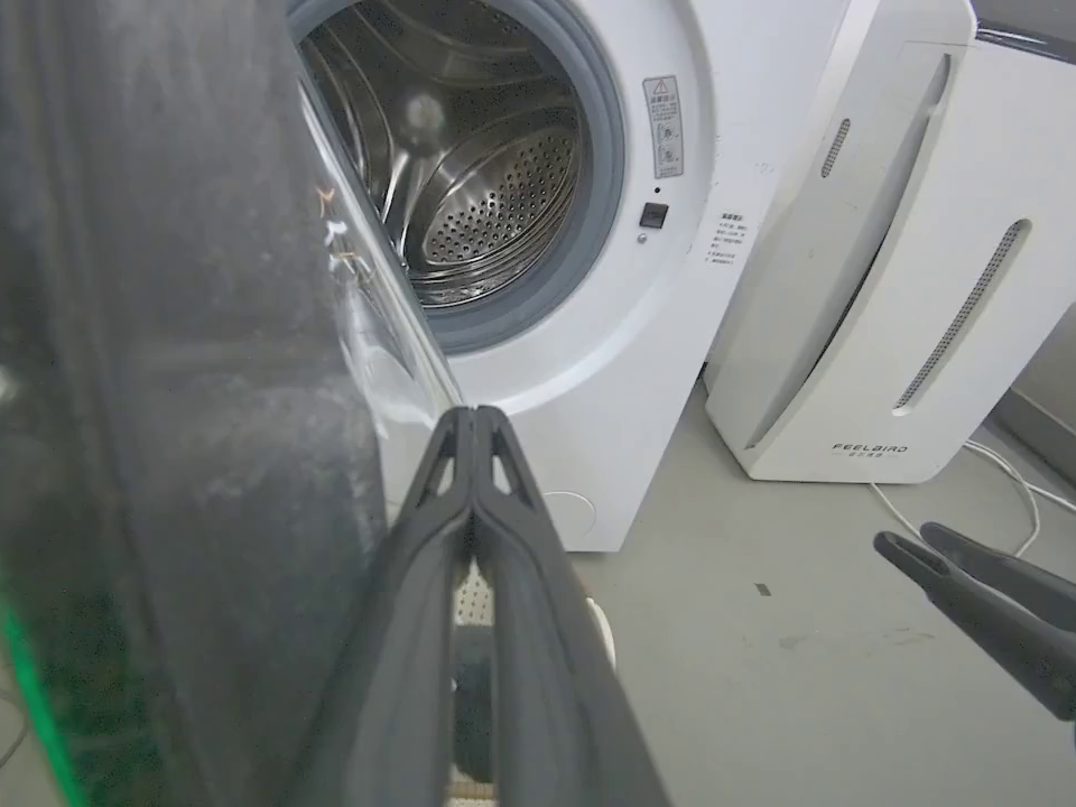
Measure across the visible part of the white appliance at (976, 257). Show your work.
Physical size ~ 41.3 cm
Endpoints: (808, 173), (1068, 304)
Size in pixels = sqrt((1068 - 808)**2 + (304 - 173)**2) = 291 px
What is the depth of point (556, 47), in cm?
40.5
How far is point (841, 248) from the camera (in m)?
0.76
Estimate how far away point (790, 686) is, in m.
0.65
